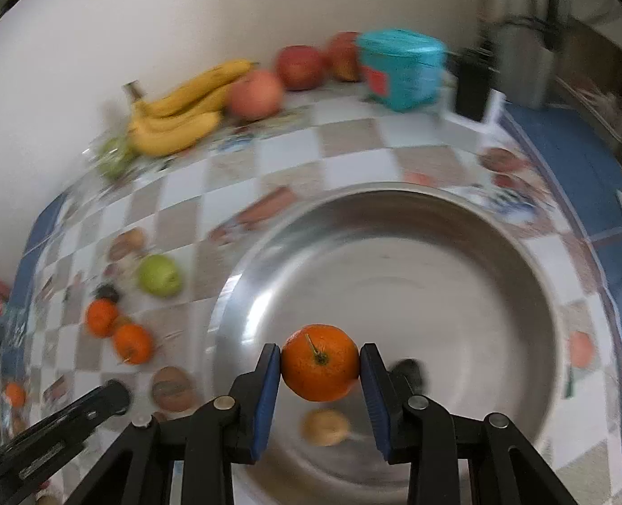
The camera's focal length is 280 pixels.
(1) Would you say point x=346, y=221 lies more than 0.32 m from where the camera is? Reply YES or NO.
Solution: NO
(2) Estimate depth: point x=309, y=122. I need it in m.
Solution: 0.302 m
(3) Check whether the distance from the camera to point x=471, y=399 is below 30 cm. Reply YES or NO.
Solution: YES
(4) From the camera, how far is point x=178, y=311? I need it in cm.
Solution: 22.1 cm
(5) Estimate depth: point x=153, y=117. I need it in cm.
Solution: 35.5 cm
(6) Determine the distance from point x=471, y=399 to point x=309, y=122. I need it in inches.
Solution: 12.4 in
